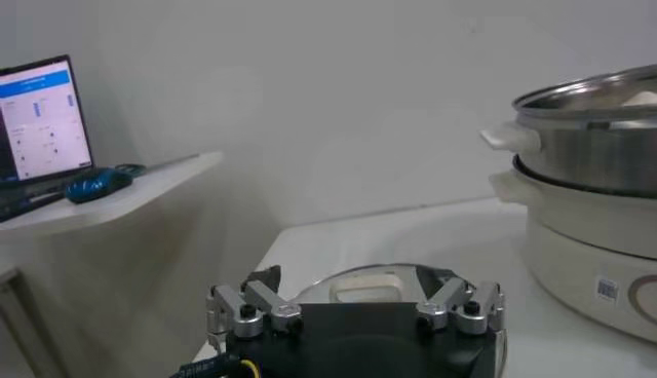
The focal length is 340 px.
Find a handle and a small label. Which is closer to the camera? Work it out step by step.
Handle: at (509, 137), depth ≈ 35.5 cm
Small label: at (606, 285), depth ≈ 31.2 cm
Comparison: 31.2 < 35.5
Answer: small label
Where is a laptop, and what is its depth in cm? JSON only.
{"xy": [44, 140], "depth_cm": 70.9}
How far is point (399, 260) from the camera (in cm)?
54.4
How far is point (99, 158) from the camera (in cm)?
81.3
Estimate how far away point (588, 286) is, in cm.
32.8
